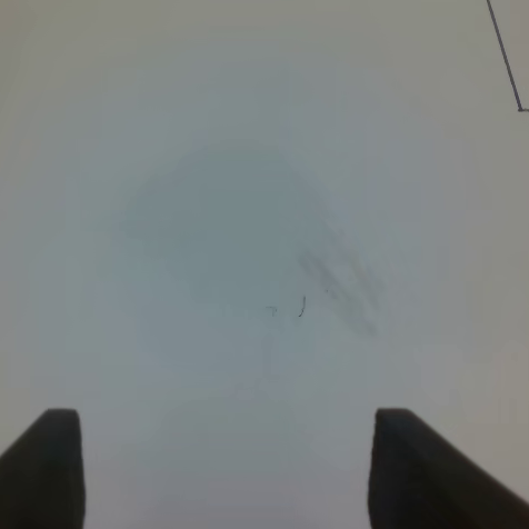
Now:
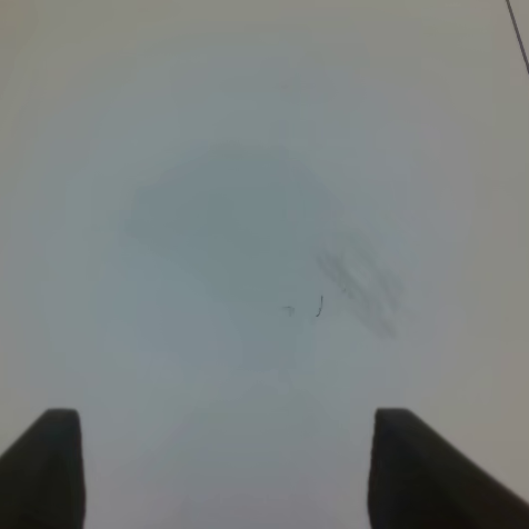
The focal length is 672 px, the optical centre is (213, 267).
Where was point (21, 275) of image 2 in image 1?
[6, 275]
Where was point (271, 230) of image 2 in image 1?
[256, 231]
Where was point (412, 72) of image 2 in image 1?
[396, 74]
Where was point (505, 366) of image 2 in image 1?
[486, 366]
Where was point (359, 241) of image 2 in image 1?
[343, 242]
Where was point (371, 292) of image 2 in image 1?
[355, 293]
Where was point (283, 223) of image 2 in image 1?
[269, 224]
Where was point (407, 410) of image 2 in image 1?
on the gripper
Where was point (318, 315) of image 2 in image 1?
[302, 315]
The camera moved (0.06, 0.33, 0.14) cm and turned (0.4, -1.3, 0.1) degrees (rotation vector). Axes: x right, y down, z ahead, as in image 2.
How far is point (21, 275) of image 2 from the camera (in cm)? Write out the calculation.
Match in image 1: (6, 275)
Lens distortion: small
Corrected for the turn = (6, 275) rotated by (-0.4, 1.3, -0.1) degrees = (23, 280)
Disparity in y = 280 − 275 = 5 px, too small to triangulate
Depth by eye ≈ 42.0 cm
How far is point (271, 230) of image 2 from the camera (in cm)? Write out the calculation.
Match in image 1: (256, 231)
Lens distortion: small
Corrected for the turn = (256, 231) rotated by (-0.4, 1.3, -0.1) degrees = (271, 236)
Disparity in y = 236 − 230 = 6 px, too small to triangulate
Depth by eye ≈ 43.8 cm
